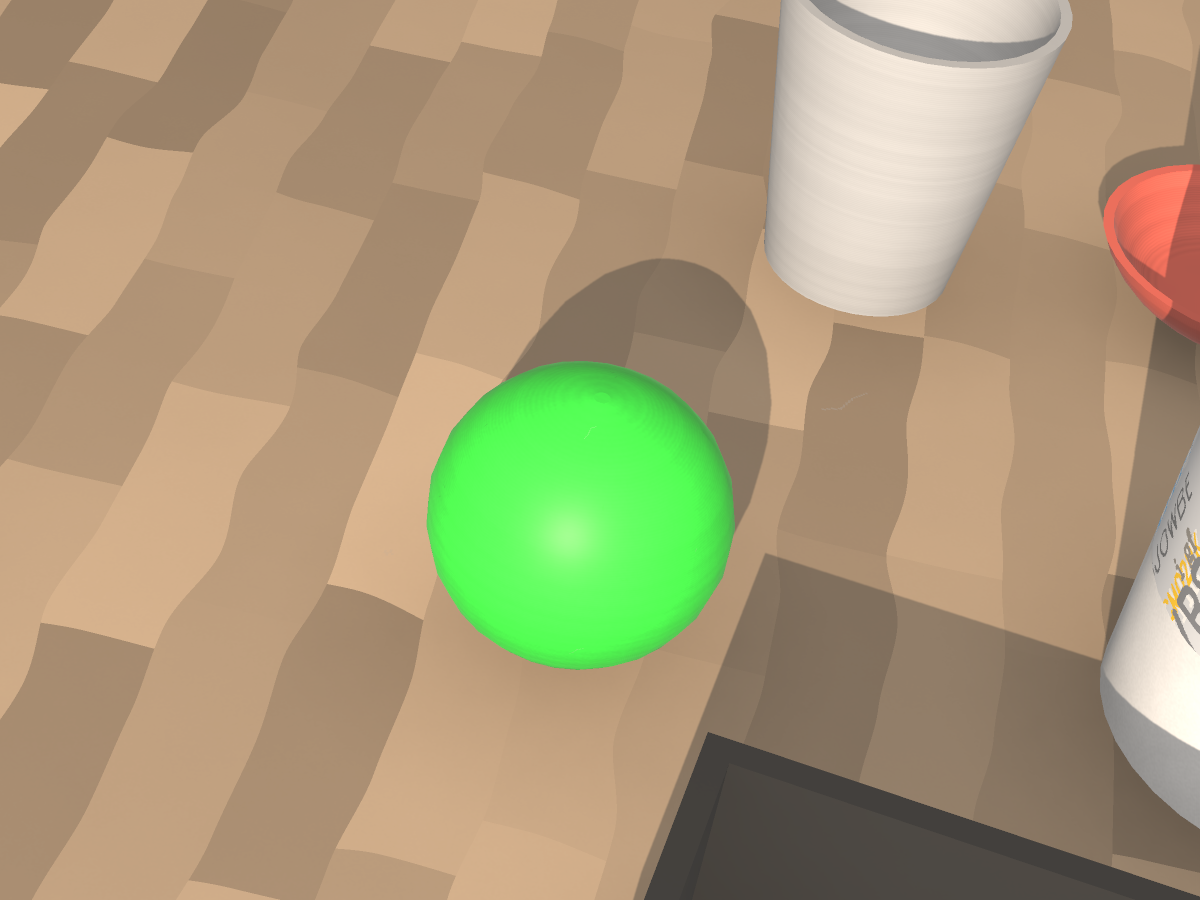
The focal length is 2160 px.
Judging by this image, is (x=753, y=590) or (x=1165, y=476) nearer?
(x=753, y=590)

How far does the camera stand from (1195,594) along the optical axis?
451 millimetres

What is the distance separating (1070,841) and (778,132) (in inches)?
8.29

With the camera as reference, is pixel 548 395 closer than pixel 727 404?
Yes

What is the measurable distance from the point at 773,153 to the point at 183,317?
164mm

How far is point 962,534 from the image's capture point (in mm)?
532

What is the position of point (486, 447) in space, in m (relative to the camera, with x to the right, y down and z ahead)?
(-0.023, -0.001, 0.446)

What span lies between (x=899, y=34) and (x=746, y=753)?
0.900 ft

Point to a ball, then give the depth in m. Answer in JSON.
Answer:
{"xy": [580, 515], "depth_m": 0.436}

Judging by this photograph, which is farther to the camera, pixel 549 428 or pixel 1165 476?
pixel 1165 476

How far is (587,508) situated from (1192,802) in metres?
0.150

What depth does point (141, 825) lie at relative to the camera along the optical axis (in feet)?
1.419

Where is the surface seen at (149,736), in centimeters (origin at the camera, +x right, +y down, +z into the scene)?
(-9.4, 6.0, 45.0)

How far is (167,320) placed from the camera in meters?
0.552

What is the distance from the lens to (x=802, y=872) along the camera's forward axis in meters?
0.404

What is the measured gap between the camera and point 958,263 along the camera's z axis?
61.9 cm

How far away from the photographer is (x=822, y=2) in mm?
587

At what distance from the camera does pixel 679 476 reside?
444 millimetres
